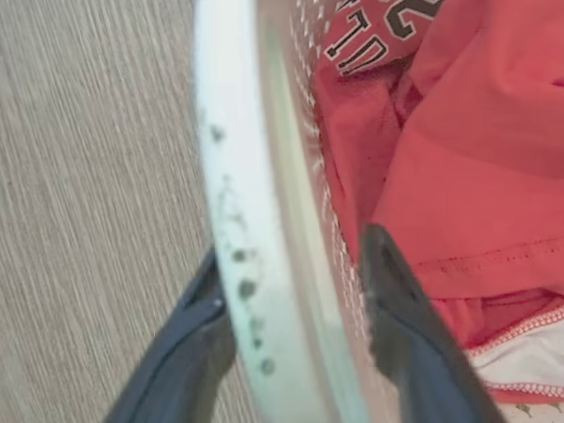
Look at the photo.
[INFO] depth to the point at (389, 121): 170 millimeters
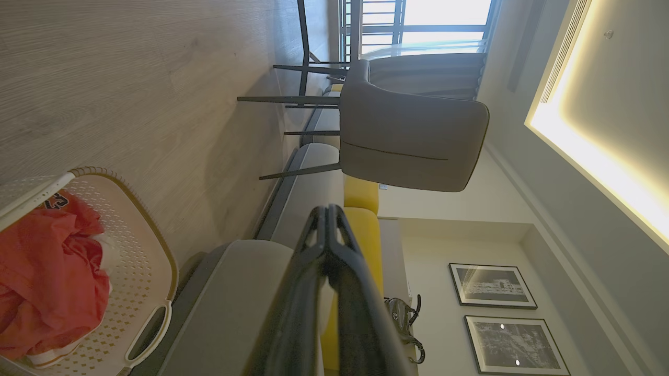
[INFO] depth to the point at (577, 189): 2266 millimeters
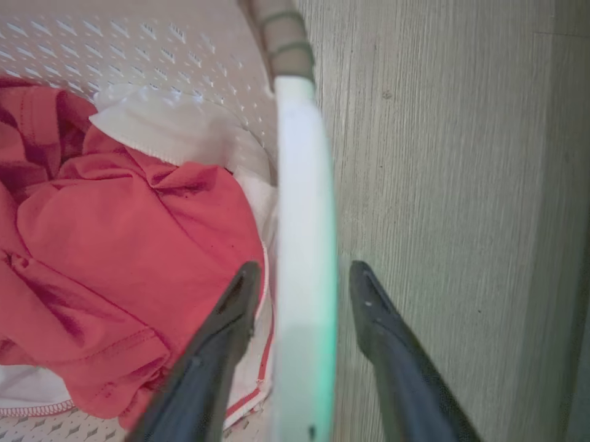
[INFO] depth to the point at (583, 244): 189 millimeters
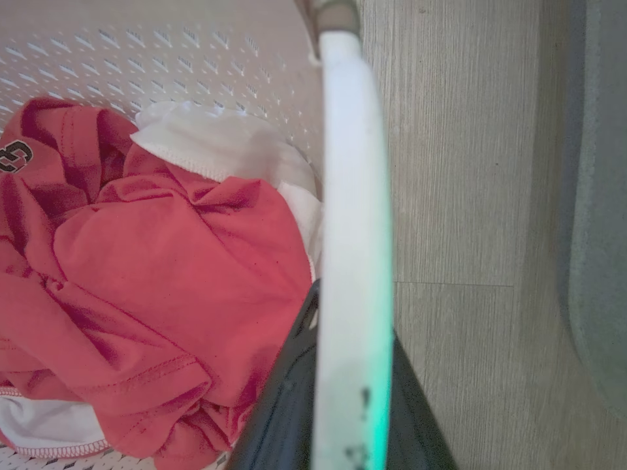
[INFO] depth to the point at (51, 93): 181 millimeters
